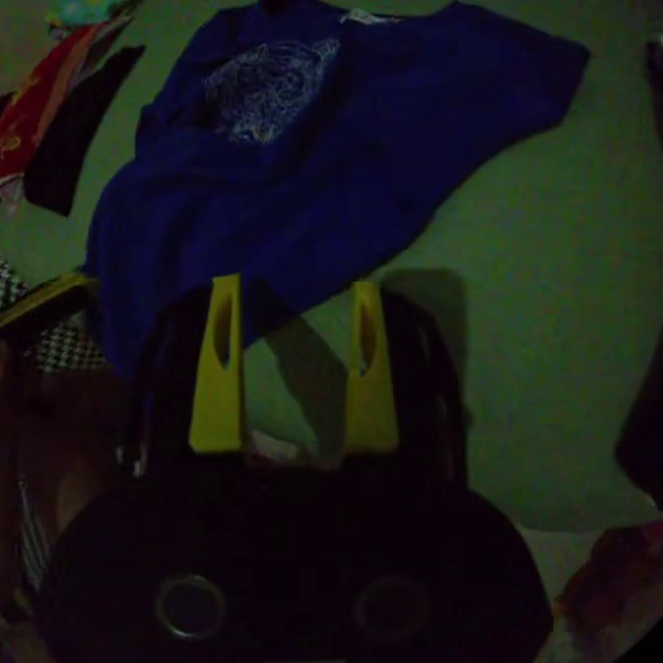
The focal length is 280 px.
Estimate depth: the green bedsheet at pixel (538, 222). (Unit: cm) 15.7 centimeters
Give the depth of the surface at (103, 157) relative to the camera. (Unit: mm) 258 millimeters
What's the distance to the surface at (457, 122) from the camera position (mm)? 161 millimeters
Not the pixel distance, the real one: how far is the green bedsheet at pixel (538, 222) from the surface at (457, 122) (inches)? 3.7 inches
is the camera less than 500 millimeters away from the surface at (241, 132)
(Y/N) Y
